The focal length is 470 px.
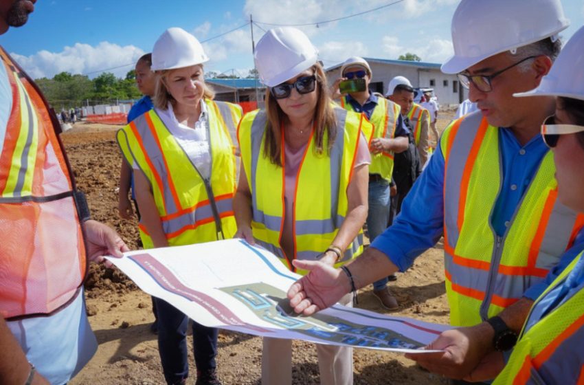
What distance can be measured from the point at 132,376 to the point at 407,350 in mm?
2852

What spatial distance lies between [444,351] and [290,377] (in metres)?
1.51

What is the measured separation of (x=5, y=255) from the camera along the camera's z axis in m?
1.35

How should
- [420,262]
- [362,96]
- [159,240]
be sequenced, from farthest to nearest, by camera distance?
[420,262], [362,96], [159,240]

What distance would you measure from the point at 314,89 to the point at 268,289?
1140mm

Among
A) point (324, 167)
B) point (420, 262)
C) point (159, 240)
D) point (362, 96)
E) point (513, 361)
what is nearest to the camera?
point (513, 361)

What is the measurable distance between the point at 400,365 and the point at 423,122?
3421mm

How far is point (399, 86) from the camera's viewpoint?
608 cm

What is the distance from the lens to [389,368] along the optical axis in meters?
3.58

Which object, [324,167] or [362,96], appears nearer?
[324,167]

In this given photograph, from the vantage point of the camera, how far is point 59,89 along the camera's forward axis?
7394cm

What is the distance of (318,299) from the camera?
1.85 meters

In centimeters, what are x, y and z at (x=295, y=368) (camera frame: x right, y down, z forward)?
(2, 133, 356)

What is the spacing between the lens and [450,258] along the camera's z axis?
173cm

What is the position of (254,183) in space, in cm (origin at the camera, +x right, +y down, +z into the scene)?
(-21, -5, 259)

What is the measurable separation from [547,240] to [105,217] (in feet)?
23.8

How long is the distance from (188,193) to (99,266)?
323 cm

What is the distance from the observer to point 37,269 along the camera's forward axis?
1.44m

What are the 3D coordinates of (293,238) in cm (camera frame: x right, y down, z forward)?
(1, 25, 253)

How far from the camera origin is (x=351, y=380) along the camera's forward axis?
259 cm

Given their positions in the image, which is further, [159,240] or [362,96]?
[362,96]

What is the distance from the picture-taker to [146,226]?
9.89ft

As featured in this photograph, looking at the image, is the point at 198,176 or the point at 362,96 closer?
the point at 198,176
